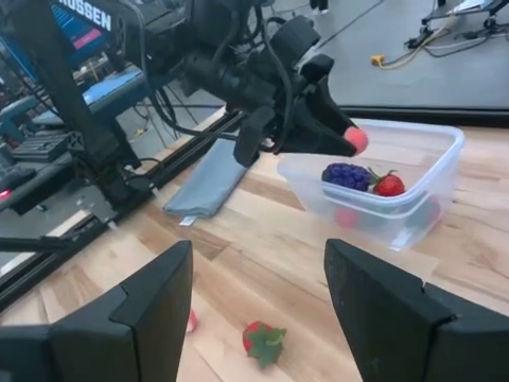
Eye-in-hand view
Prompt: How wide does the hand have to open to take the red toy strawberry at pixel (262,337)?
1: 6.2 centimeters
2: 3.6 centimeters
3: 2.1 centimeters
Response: 2

